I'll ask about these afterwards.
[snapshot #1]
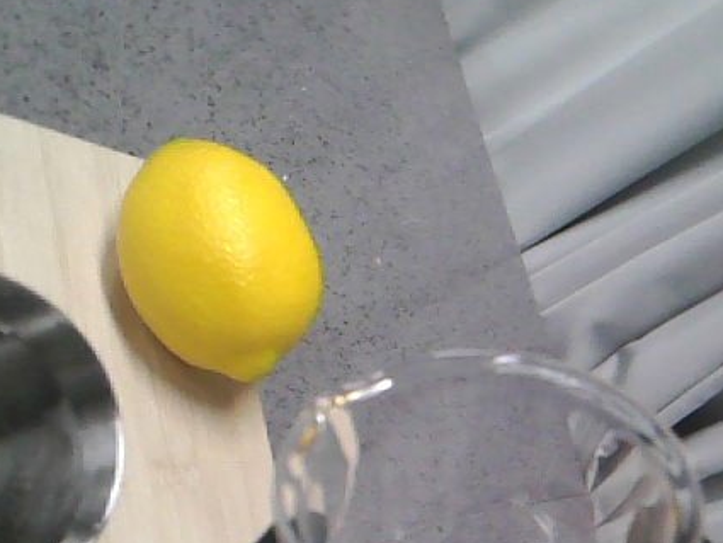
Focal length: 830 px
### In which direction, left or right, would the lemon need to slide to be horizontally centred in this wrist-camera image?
right

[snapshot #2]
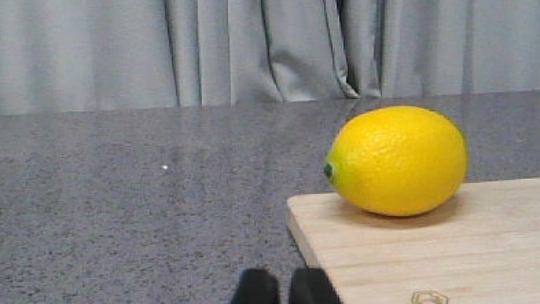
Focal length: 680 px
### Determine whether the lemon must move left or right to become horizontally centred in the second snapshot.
left

